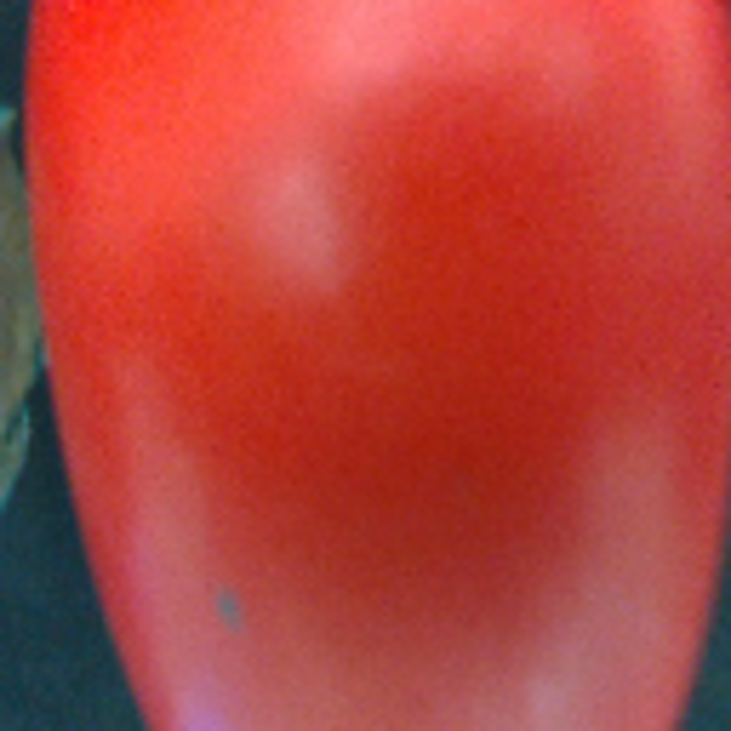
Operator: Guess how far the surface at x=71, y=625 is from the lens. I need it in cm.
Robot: 11.4 centimetres.
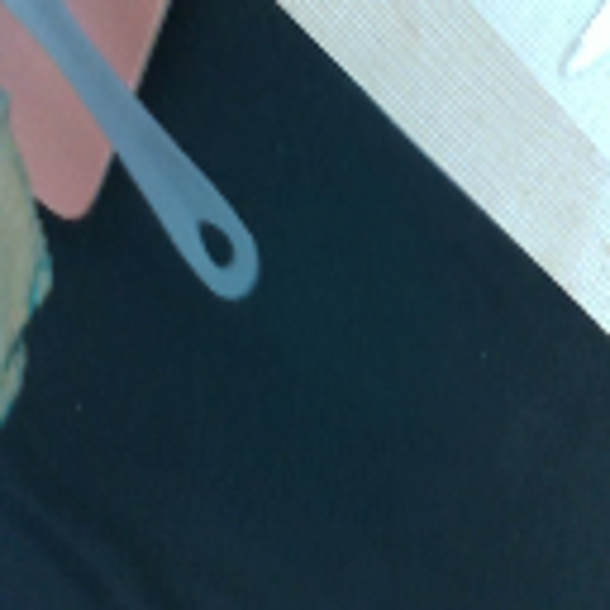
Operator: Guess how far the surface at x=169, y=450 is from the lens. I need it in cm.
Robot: 29.7 centimetres.
